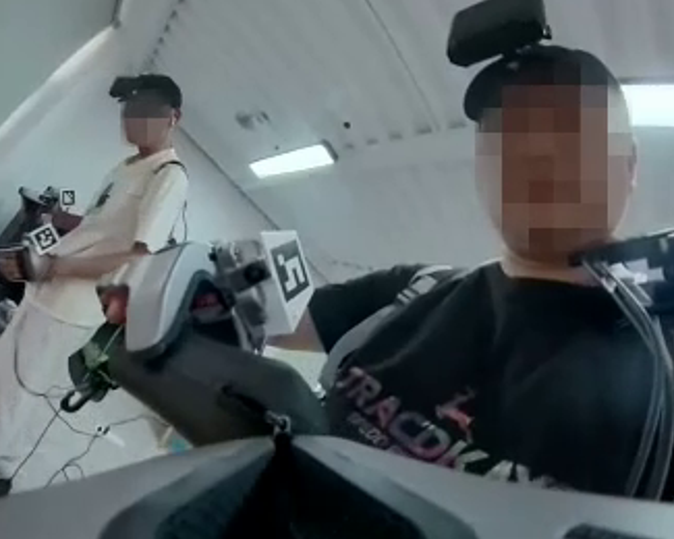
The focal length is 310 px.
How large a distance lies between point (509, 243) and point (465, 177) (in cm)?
222.0

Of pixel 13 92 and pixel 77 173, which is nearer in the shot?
pixel 13 92

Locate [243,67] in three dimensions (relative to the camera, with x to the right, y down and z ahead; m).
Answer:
(-0.710, -1.689, 2.277)

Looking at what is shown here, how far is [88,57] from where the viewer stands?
1792 mm

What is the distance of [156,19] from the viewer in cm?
197.4

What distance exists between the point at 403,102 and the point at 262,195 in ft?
7.42

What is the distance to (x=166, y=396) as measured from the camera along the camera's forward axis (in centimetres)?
12.0

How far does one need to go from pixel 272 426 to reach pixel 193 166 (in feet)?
12.46

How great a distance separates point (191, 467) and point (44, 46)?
2.62m

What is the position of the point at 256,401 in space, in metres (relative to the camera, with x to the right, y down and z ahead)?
(-0.028, 0.048, 0.105)

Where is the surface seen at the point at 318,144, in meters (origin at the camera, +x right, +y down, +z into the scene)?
(-0.116, -0.902, 2.186)

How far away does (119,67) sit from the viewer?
2312 millimetres

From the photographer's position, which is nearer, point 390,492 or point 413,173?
point 390,492

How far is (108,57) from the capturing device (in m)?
2.04

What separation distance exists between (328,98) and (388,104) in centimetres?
47.3

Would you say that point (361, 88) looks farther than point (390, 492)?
Yes

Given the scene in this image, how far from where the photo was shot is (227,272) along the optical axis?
21.9 cm

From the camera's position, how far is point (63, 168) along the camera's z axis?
87.40 inches

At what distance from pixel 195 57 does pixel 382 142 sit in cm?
183.3

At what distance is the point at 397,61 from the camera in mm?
1781

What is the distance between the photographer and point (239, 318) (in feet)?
0.74

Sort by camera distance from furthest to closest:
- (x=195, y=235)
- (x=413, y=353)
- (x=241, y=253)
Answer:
(x=195, y=235), (x=413, y=353), (x=241, y=253)

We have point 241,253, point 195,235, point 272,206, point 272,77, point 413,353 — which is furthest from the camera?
point 272,206
